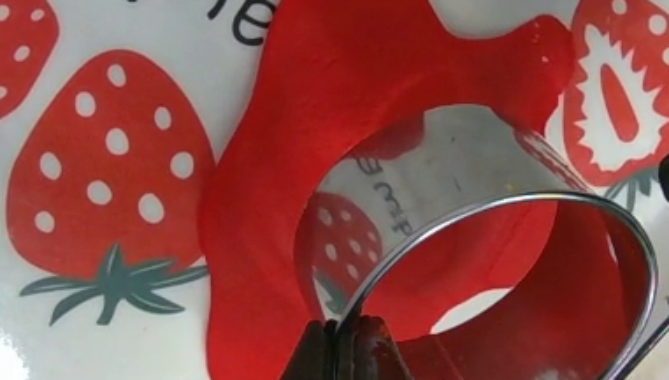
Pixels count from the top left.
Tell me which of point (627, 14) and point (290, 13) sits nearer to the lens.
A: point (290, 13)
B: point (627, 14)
A
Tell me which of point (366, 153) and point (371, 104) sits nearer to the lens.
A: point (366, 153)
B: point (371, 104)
A
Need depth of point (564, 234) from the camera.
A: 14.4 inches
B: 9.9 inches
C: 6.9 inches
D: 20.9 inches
C
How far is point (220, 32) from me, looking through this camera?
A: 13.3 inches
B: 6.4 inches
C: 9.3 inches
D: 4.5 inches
B
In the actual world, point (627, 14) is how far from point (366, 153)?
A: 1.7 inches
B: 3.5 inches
B
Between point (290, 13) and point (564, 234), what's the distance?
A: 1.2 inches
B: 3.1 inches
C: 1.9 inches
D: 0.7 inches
B
